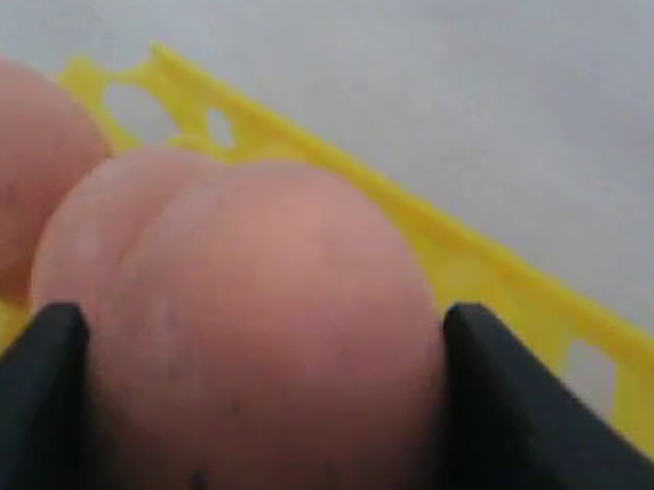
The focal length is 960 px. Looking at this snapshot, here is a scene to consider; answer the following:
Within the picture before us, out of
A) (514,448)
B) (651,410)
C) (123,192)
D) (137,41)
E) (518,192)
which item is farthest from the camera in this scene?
(137,41)

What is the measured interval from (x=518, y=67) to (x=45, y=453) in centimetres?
18.5

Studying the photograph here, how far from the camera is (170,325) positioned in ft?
0.323

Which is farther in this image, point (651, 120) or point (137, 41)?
point (137, 41)

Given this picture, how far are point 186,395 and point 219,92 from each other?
0.173m

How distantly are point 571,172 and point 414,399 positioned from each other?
138mm

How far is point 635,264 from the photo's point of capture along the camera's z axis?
0.687 feet

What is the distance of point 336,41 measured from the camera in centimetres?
26.9

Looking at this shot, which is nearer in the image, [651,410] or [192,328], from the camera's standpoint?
[192,328]

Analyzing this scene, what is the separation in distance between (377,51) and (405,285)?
169 millimetres

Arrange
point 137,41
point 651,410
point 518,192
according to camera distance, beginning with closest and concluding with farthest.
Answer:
1. point 651,410
2. point 518,192
3. point 137,41

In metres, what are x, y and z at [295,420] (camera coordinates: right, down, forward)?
(-0.003, 0.017, 0.096)

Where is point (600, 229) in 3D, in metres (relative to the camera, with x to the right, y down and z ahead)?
(0.060, -0.004, 0.216)

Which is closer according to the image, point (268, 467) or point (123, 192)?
point (268, 467)

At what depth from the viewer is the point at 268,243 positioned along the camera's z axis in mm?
101

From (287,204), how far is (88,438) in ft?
0.107

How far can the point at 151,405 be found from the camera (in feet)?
0.321

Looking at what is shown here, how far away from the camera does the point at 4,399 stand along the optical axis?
0.093 meters

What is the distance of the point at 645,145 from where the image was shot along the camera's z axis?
0.750 ft

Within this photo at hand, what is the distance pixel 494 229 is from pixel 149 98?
0.344 ft

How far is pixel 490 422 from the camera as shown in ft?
0.331

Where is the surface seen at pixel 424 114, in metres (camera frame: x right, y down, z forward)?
(0.025, -0.033, 0.246)

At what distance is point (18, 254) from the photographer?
169 mm
